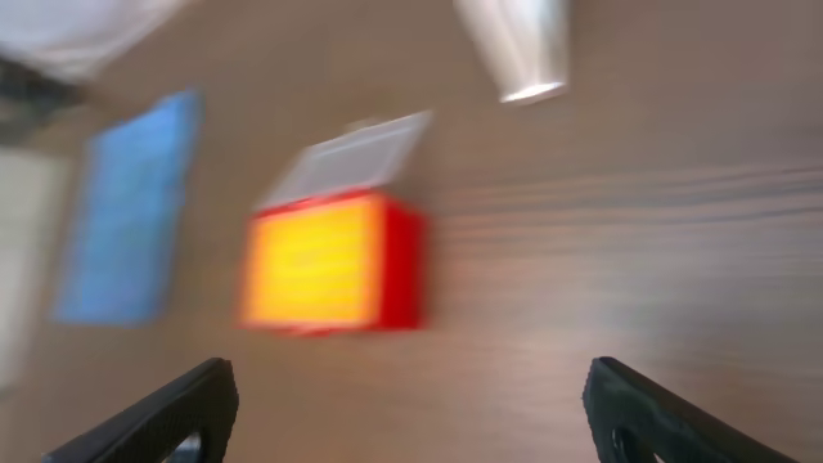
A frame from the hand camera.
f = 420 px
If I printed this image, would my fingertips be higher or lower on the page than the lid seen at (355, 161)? Lower.
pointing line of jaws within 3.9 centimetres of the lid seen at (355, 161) No.
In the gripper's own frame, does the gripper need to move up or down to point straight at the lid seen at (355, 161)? Down.
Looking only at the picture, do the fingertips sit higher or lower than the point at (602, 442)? Higher.
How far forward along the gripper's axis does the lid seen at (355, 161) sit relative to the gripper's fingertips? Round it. 27 centimetres.
